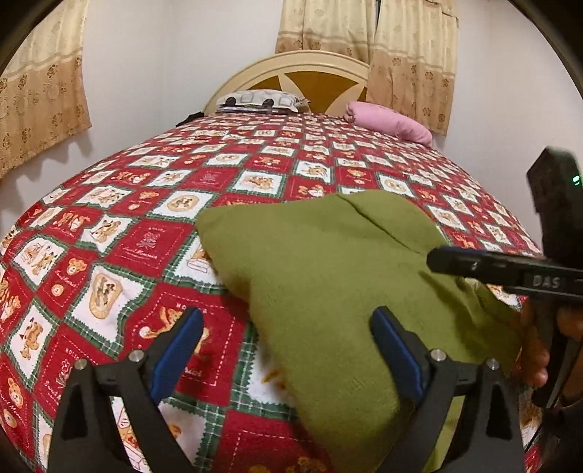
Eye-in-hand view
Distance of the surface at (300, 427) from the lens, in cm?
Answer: about 10.9 centimetres
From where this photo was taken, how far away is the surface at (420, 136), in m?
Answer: about 1.065 metres
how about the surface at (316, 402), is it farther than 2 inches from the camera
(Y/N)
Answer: Y
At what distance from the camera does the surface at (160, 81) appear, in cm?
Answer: about 141.0 centimetres
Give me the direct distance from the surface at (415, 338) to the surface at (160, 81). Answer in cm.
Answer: about 242.5 centimetres
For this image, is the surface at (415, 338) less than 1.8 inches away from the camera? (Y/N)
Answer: N
